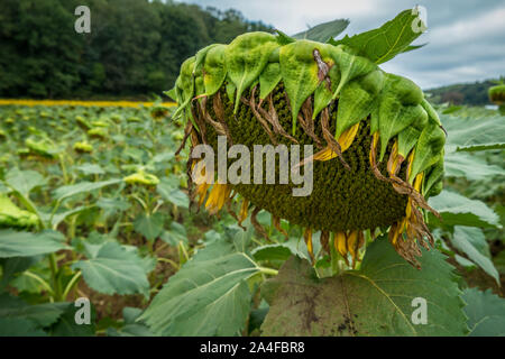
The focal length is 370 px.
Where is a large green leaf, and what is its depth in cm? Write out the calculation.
Pixel: (365, 298)
Edge pixels: (268, 301), (459, 294)
Span in pixels = √((459 - 268)² + (301 - 294)²) = 191 px
Physical span ≈ 16.8 cm
Depth = focal length × physical span / span in pixels = 370 × 16.8 / 191 = 32.5 cm
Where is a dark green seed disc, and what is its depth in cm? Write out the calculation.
Pixel: (328, 180)
Edge pixels: (209, 110), (397, 220)
Span in pixels = √((397 - 209)² + (220 - 110)²) = 218 px
Physical span ≈ 18.5 cm
Depth = focal length × physical span / span in pixels = 370 × 18.5 / 218 = 31.4 cm
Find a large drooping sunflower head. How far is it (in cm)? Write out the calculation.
Pixel: (327, 118)
Edge pixels: (183, 64), (432, 210)
Span in pixels = √((432 - 183)² + (210 - 64)²) = 289 px
Physical span ≈ 22.1 cm
Depth = focal length × physical span / span in pixels = 370 × 22.1 / 289 = 28.3 cm
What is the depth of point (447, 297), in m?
0.309
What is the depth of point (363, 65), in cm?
26.5
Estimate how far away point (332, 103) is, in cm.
28.2
